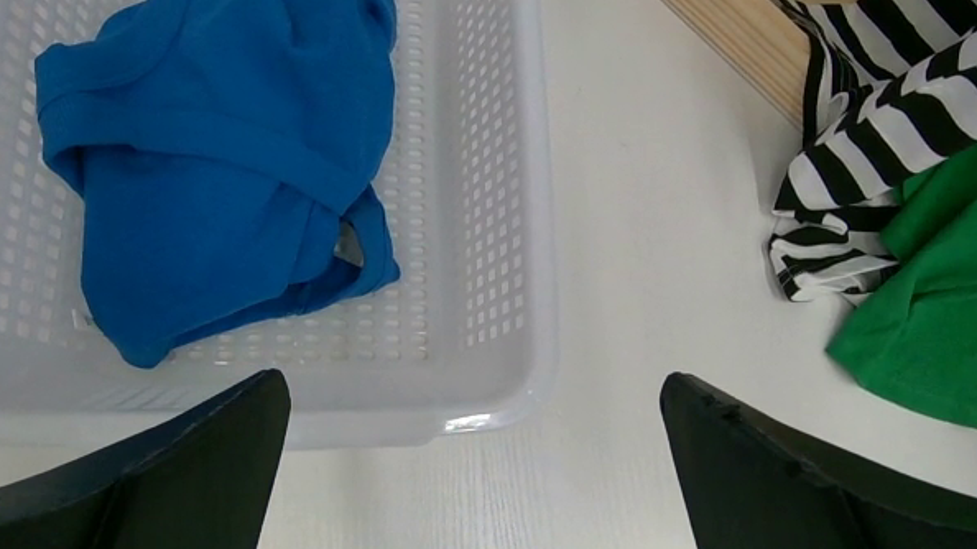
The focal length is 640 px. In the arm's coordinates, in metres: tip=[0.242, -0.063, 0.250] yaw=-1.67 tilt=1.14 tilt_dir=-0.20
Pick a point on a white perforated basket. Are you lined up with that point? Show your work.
White perforated basket: pixel (518, 230)
Where the gripper would land if lowered vertically: (408, 426)
Gap right in the picture ≈ 0.052 m
Gap up in the picture ≈ 0.100 m
Picture right, in the arm's axes = (cos(yaw), sin(yaw)) = (cos(-1.67), sin(-1.67)) = (-0.099, -0.995)
Picture up, in the arm's axes = (-sin(yaw), cos(yaw)) = (0.995, -0.099)
Move = gap right * picture right + gap up * picture up = 0.052 * (-0.099, -0.995) + 0.100 * (0.995, -0.099) = (0.094, -0.062) m
New position = tip + move = (0.242, -0.063) + (0.094, -0.062) = (0.336, -0.125) m
Distance to move = sqrt(0.094^2 + (-0.062)^2) = 0.113 m
Lined up (within 0.02 m)? 0.113 >= 0.02, so no
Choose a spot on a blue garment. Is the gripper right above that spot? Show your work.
Blue garment: pixel (206, 148)
Where the gripper would land if lowered vertically: (408, 426)
Gap right in the picture ≈ -0.106 m
Gap up in the picture ≈ 0.140 m
Picture right, in the arm's axes = (cos(yaw), sin(yaw)) = (cos(-1.67), sin(-1.67)) = (-0.099, -0.995)
Picture up, in the arm's axes = (-sin(yaw), cos(yaw)) = (0.995, -0.099)
Move = gap right * picture right + gap up * picture up = -0.106 * (-0.099, -0.995) + 0.140 * (0.995, -0.099) = (0.150, 0.092) m
New position = tip + move = (0.242, -0.063) + (0.150, 0.092) = (0.392, 0.029) m
Distance to move = sqrt(0.150^2 + 0.092^2) = 0.176 m
Lined up (within 0.02 m)? 0.176 >= 0.02, so no
